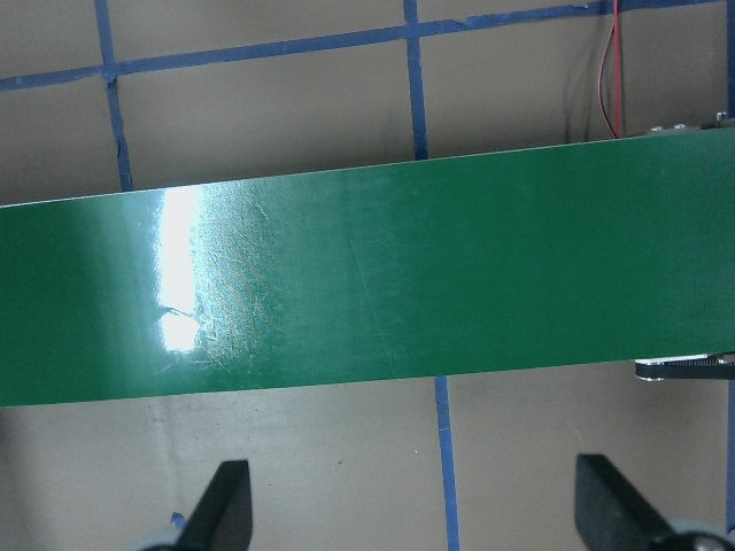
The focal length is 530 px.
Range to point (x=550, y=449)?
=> 45.3 centimeters
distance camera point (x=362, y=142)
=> 41.8 centimeters
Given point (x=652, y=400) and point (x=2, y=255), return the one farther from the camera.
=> Point (x=652, y=400)
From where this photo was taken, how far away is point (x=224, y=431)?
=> 47.0 centimeters
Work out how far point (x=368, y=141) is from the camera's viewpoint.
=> 41.8 centimeters
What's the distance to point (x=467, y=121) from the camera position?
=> 41.0 centimeters
